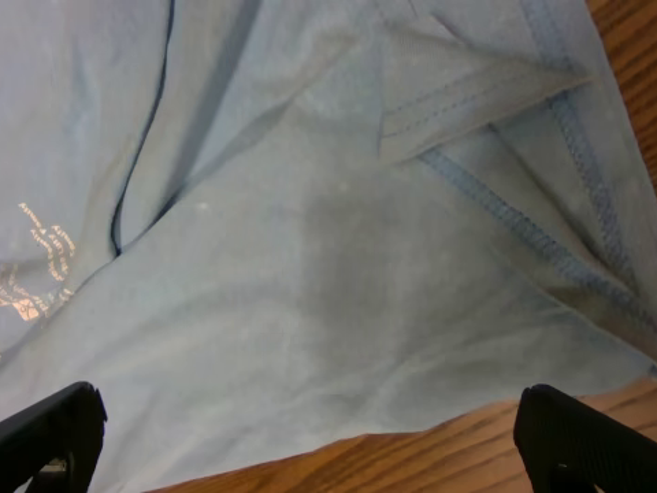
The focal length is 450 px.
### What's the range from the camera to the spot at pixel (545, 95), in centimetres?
Roughly 14.1 cm from the viewpoint.

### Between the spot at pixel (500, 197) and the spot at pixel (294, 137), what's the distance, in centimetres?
Looks like 7.8 cm.

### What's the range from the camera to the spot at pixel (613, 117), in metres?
0.138 m.

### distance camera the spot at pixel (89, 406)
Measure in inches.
Around 3.5 in.

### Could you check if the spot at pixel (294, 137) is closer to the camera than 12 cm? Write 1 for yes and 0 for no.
0

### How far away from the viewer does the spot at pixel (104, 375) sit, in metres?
Looks like 0.255 m.

